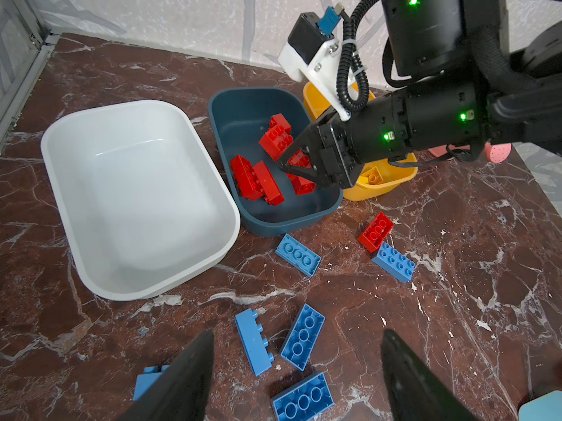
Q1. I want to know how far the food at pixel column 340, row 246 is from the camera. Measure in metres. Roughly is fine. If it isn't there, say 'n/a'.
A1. n/a

